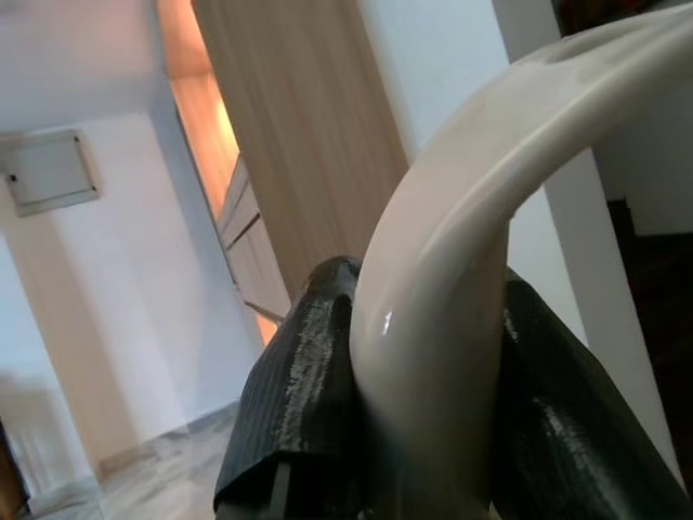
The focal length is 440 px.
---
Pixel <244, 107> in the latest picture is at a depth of 1036 millimetres.
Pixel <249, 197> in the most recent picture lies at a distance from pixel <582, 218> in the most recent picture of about 791 millimetres.
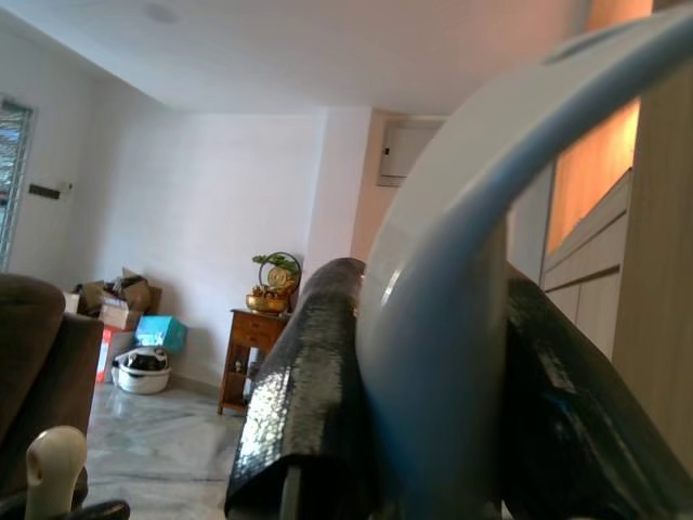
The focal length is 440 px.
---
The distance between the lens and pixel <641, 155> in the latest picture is 760 millimetres.
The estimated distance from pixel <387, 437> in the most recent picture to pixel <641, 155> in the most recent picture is 890 millimetres.
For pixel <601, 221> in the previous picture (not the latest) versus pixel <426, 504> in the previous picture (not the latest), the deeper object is pixel <601, 221> in the previous picture (not the latest).
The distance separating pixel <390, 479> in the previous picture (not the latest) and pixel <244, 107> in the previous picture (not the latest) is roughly 1077 millimetres.
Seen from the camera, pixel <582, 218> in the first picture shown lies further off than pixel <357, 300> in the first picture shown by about 819 millimetres.
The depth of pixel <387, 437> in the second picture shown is 59 millimetres.
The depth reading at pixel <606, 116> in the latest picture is 62 millimetres.
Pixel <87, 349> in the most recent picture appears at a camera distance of 1019 millimetres.
